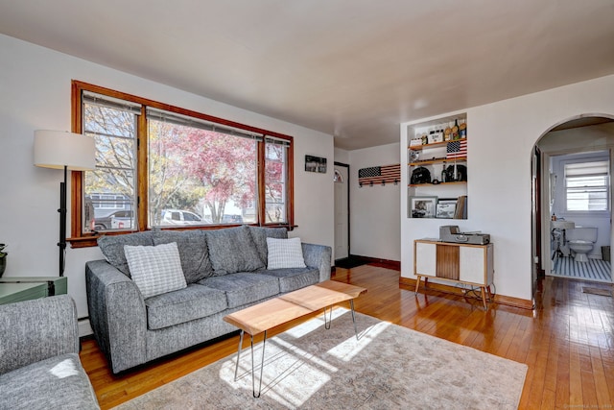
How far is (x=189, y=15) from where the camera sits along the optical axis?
1.98m

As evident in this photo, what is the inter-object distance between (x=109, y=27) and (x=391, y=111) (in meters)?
3.22

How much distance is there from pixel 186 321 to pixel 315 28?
2428 millimetres

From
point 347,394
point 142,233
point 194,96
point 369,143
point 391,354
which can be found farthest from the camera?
point 369,143

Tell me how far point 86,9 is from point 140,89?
3.47 ft

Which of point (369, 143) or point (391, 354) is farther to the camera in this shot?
point (369, 143)

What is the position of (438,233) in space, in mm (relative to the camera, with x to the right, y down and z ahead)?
(1879, 410, 4074)

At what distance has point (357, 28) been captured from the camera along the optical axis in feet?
6.91

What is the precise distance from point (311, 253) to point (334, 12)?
8.07ft

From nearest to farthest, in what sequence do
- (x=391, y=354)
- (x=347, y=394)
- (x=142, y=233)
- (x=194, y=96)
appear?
1. (x=347, y=394)
2. (x=391, y=354)
3. (x=142, y=233)
4. (x=194, y=96)

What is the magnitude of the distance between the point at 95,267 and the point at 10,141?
1.19 m

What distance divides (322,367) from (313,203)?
3.02 metres

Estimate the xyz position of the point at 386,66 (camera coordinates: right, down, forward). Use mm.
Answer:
(745, -1300, 2691)

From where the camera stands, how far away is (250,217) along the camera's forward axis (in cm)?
400

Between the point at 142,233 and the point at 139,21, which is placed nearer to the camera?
the point at 139,21

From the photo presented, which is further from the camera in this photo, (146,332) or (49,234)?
(49,234)

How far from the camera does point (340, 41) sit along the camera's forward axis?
2277 millimetres

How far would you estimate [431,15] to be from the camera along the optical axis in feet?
6.48

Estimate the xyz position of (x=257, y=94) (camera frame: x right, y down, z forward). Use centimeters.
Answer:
(-58, -130, 337)

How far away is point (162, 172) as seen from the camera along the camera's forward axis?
10.2 feet

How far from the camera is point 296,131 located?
15.1 ft

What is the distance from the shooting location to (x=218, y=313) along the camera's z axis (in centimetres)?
246

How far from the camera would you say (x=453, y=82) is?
9.93 ft
